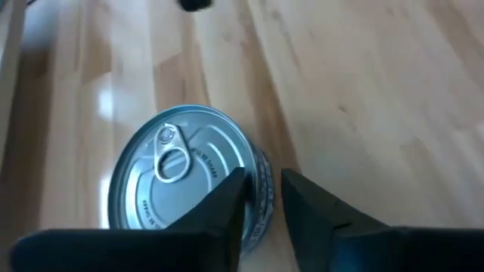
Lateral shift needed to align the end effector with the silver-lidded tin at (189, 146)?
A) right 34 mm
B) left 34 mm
B) left 34 mm
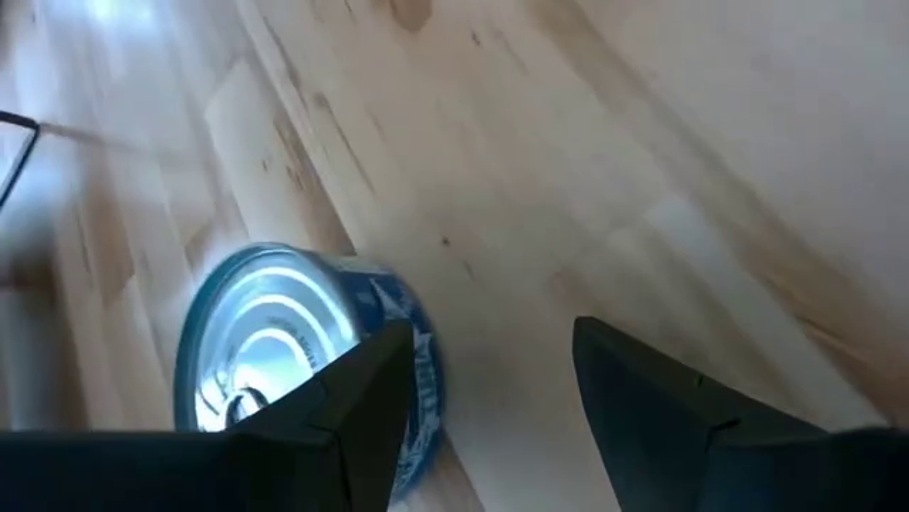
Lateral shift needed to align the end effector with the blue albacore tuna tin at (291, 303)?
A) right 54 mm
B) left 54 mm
B) left 54 mm
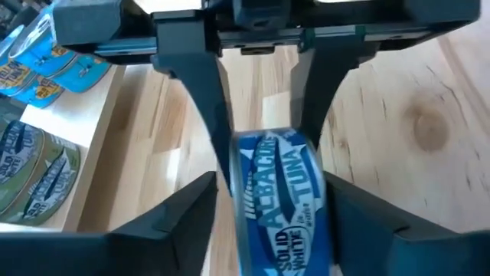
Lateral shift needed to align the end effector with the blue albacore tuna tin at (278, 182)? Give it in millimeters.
right 1 mm
